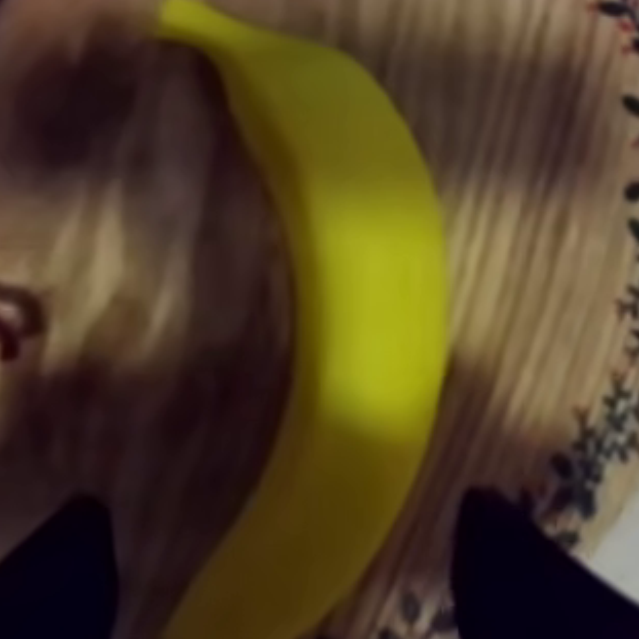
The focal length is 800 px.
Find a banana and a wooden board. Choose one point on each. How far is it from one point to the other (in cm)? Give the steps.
Banana: at (325, 130), depth ≈ 15.2 cm
Wooden board: at (60, 142), depth ≈ 17.1 cm
Difference across the image ≈ 6.1 cm
Depth difference = 17.1 - 15.2 = 1.9 cm
Total distance = sqrt(difference across the image^2 + depth difference^2) = sqrt(6.1^2 + 1.9^2) = 6.4 cm
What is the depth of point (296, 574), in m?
0.157
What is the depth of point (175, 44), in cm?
17.3
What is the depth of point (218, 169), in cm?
17.7
